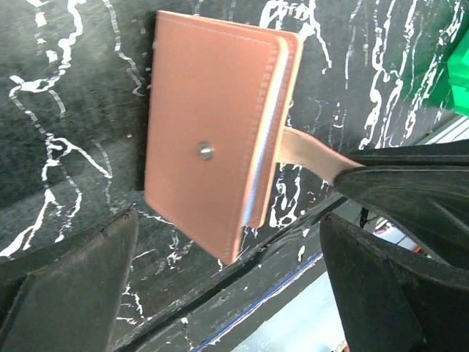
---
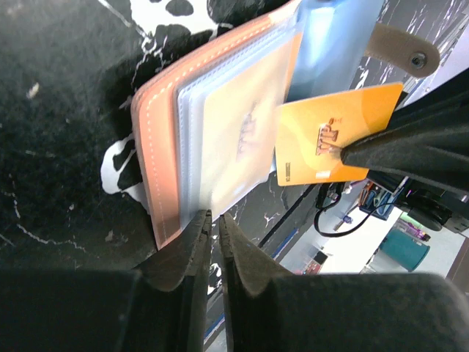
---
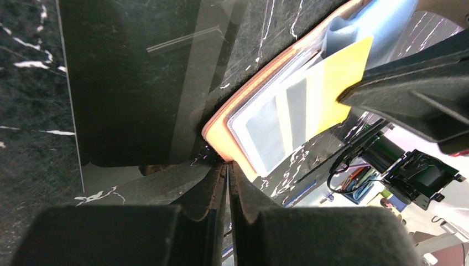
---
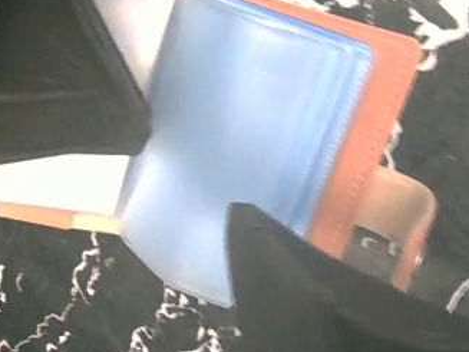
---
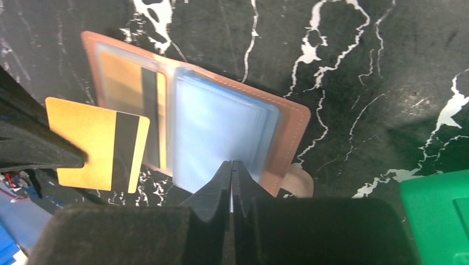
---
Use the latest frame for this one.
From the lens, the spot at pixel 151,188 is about two hundred forty-one millimetres away.
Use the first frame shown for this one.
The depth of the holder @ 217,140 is one hundred forty-five millimetres.
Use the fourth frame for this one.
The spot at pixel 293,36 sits one hundred eighty-five millimetres from the camera.
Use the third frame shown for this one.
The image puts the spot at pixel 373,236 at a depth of thirty-one millimetres.
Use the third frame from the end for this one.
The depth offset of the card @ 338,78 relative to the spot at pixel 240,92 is twenty-three millimetres.
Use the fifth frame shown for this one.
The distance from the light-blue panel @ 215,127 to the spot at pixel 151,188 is one hundred twenty-nine millimetres.
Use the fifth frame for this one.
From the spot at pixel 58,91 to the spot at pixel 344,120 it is two hundred fifty-one millimetres.
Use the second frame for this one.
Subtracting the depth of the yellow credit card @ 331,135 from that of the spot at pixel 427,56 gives twenty-eight millimetres.
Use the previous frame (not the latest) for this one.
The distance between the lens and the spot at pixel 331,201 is one hundred ninety-nine millimetres.
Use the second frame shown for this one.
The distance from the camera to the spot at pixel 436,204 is three hundred sixty-six millimetres.
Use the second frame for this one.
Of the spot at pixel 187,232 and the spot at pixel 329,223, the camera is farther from the spot at pixel 329,223.
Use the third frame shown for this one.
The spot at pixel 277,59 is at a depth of one hundred eight millimetres.
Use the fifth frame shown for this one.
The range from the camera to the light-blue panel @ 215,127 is one hundred fifty-two millimetres.
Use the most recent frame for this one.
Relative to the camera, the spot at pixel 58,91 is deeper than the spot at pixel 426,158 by one hundred thirteen millimetres.
